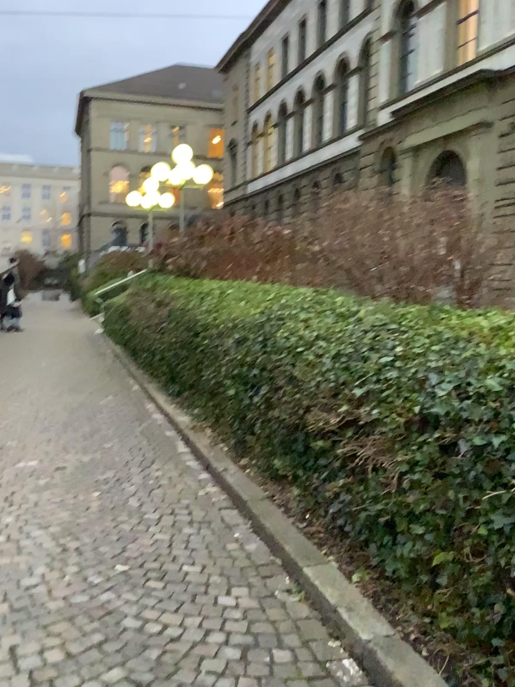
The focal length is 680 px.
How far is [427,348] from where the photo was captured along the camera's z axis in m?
3.32

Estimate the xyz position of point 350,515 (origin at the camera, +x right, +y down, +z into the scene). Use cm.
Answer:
(47, 87, 344)

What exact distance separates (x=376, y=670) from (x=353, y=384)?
1.54 meters

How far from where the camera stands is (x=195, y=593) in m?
3.14

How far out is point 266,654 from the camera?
2.64m

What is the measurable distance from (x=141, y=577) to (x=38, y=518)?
1.05m

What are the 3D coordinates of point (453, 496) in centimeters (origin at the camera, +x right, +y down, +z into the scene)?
(76, 59, 265)

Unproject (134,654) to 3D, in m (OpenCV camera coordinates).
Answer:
(-0.47, 1.20, 2.61)

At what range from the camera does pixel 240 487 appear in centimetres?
455

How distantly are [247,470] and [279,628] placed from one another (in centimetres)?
196

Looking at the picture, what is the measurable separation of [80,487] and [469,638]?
290 centimetres

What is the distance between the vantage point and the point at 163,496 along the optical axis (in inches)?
174

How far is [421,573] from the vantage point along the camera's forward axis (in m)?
2.80

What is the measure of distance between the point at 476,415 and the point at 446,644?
84cm

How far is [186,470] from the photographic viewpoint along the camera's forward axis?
16.1 ft

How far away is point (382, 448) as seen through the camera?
334 centimetres

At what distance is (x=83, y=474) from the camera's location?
479 cm
